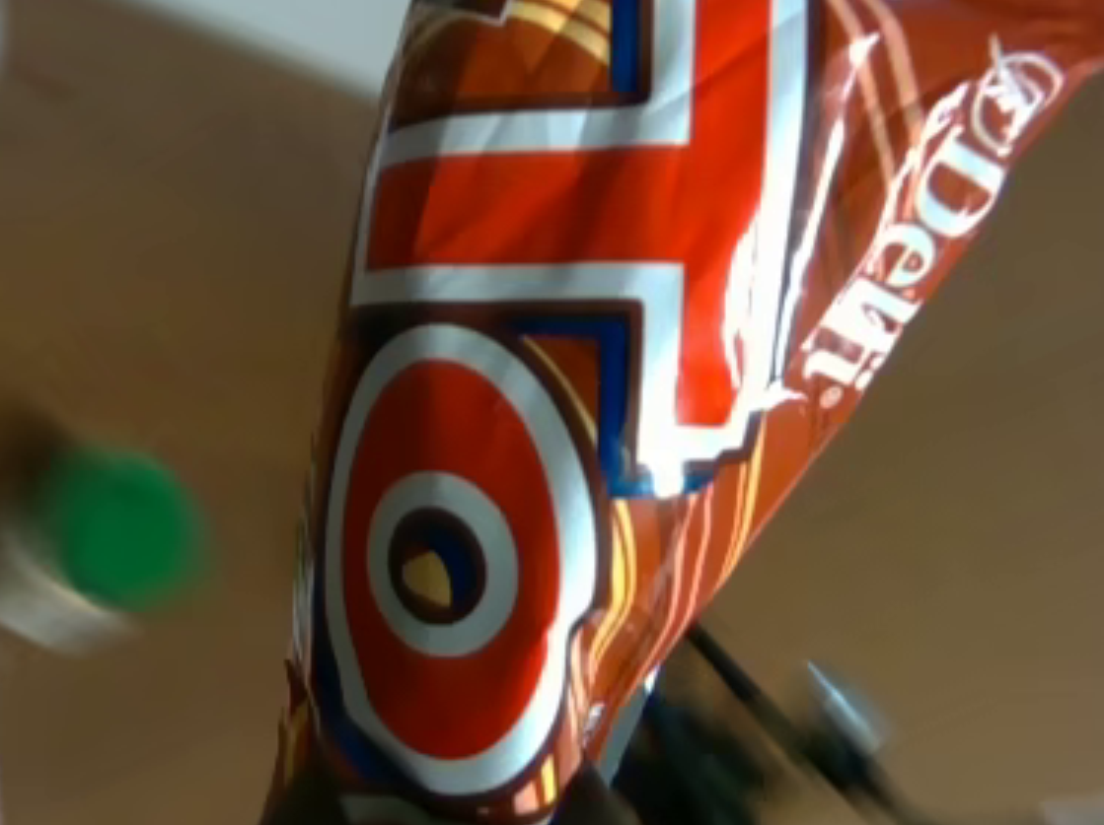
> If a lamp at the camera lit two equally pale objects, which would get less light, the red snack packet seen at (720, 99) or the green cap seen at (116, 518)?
the green cap
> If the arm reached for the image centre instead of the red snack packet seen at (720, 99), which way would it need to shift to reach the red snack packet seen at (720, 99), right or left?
right
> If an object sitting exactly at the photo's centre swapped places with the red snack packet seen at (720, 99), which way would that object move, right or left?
right
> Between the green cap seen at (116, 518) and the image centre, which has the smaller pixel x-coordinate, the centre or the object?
the object
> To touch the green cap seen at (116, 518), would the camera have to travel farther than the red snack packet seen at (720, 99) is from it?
yes
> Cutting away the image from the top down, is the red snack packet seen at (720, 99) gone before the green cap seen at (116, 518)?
yes
